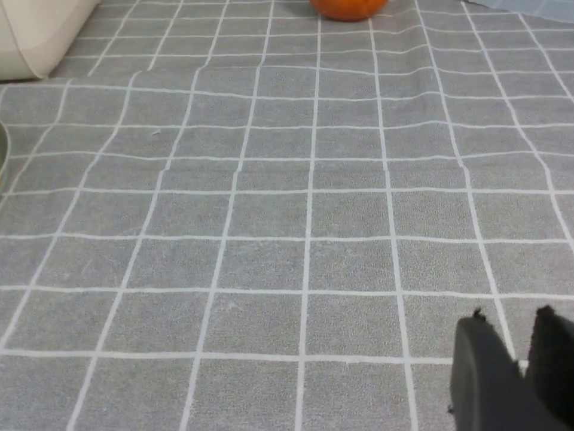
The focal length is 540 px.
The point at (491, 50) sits 46.9 cm from the camera.
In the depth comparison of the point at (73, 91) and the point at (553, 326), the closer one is the point at (553, 326).
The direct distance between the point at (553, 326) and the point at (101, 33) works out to 53.1 cm.
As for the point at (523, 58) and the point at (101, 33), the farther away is the point at (101, 33).
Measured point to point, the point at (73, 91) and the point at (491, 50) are 34.9 cm apart.
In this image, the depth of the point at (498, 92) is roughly 41.9 cm.
